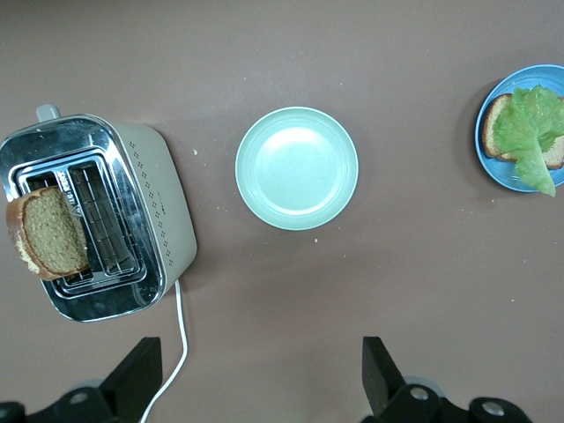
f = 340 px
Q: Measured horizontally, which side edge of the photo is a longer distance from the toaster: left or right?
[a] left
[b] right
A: [b] right
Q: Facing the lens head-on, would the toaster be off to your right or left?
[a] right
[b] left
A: [a] right
